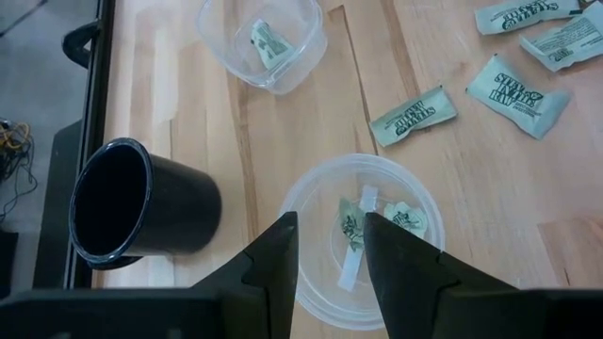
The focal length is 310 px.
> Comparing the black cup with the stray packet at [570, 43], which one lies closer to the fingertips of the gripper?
black cup
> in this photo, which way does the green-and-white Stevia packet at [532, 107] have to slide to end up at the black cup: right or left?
left
